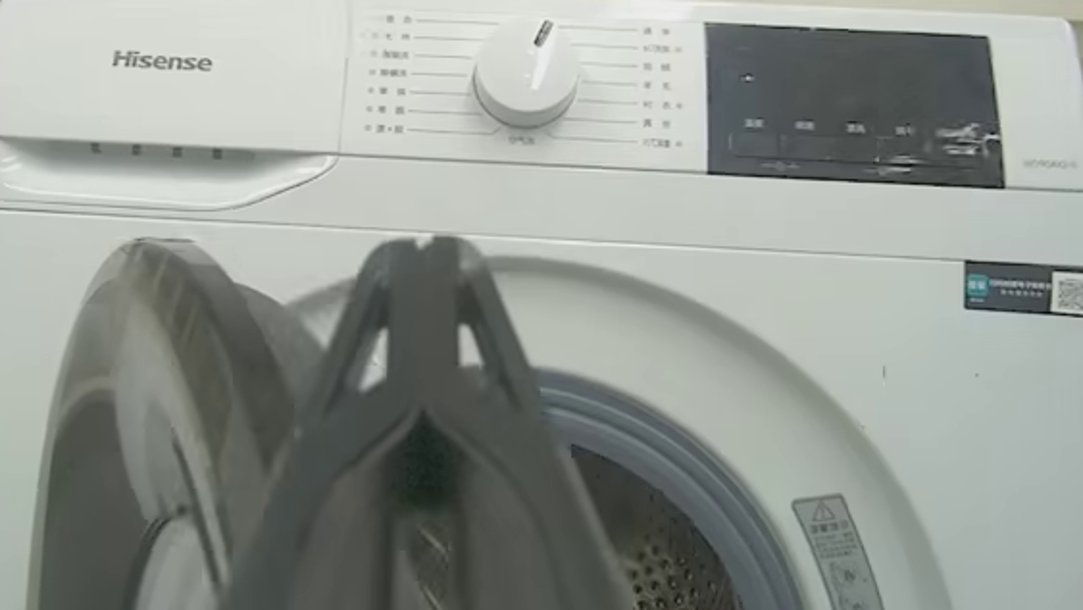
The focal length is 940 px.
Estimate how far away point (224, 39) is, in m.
0.500
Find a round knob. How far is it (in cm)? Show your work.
Position in the image: (524, 83)
Endpoints: (525, 20), (525, 127)
Size in the image = 127 − 20 = 107 px
Physical size ≈ 5.6 cm
Depth = focal length × physical size / size in the image = 940 × 5.6 / 107 = 49.2 cm
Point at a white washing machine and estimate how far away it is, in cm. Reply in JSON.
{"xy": [764, 189], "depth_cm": 48.1}
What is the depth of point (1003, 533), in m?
0.468
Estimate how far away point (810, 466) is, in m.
0.492
